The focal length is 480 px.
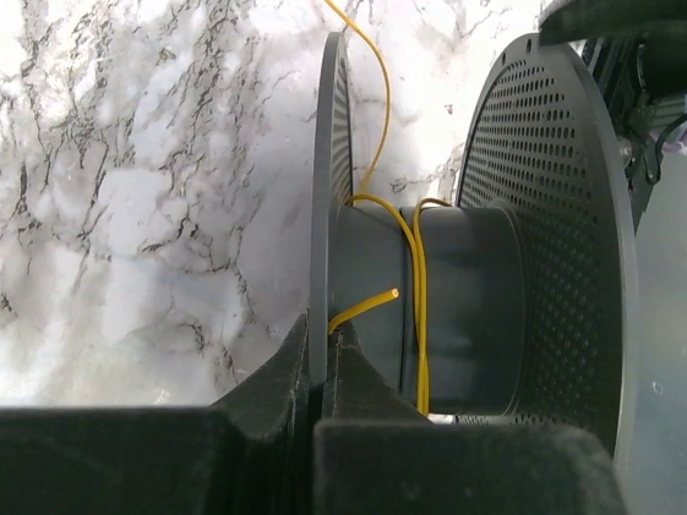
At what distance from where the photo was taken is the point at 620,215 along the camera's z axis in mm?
111

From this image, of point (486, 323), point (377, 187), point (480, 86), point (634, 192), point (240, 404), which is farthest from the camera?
point (634, 192)

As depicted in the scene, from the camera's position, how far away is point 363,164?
293 millimetres

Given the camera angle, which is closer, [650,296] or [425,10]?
[425,10]

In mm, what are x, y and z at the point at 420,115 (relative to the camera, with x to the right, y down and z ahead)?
(50, -93, 315)

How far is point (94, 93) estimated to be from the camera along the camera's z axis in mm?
214

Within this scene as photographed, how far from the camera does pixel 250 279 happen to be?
25.9cm

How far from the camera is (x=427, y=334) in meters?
0.16

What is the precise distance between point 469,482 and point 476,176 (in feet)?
0.63

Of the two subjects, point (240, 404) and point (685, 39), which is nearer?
point (240, 404)

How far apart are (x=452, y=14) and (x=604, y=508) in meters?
0.35

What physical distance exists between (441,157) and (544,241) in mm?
190

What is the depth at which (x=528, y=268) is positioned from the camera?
158 millimetres

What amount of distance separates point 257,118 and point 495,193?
0.438 ft

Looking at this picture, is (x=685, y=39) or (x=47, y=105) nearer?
(x=47, y=105)

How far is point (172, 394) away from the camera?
24.1 cm

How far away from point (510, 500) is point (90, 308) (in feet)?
0.75

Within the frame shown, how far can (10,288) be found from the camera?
201 millimetres

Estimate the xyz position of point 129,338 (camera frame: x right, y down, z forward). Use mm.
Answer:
(-103, 39, 228)

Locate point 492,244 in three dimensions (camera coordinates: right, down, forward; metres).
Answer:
(0.052, -0.005, 0.168)

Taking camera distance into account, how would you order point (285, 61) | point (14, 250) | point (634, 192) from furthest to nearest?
1. point (634, 192)
2. point (285, 61)
3. point (14, 250)

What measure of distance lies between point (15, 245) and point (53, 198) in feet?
0.08

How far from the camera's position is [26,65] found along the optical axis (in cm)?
20.0
